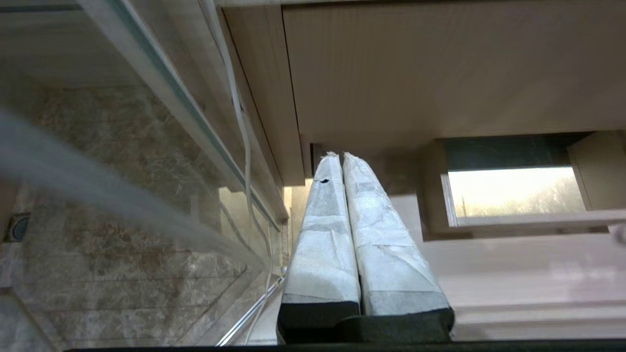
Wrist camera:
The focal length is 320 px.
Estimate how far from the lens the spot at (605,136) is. 69.6 cm
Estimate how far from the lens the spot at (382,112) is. 50.8 cm
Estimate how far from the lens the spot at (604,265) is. 70.6 cm
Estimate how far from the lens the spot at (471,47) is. 36.7 cm
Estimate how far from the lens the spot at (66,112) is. 116.0 cm
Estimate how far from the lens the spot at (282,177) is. 78.4 cm
